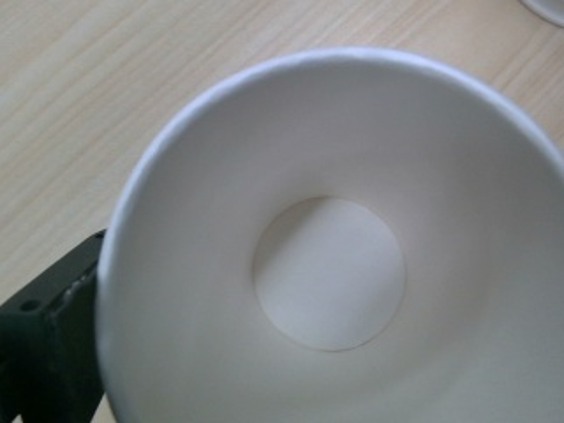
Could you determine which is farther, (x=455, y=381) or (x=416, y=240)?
(x=416, y=240)

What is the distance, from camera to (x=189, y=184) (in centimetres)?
7.2

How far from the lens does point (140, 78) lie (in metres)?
0.172

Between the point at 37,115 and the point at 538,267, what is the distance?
19.5 centimetres

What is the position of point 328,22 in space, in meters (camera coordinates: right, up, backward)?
(0.021, 0.085, -0.171)

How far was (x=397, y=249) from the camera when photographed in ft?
0.385

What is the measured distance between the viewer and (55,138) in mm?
171

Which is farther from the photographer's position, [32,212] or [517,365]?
[32,212]

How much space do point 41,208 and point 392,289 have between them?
0.151 meters

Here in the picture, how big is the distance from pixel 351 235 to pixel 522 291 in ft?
0.187

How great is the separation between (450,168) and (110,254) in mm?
66

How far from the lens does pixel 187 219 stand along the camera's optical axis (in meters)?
0.077

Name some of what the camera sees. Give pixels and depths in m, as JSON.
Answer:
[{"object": "single white cup", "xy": [355, 256], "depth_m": 0.120}]

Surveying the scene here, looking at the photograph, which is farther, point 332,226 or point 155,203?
point 332,226

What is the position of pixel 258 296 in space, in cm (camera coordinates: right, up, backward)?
(-0.7, -2.6, -11.8)

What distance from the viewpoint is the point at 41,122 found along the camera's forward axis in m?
0.172

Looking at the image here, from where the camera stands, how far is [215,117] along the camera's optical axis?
66 mm

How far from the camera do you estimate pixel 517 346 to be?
0.222 feet
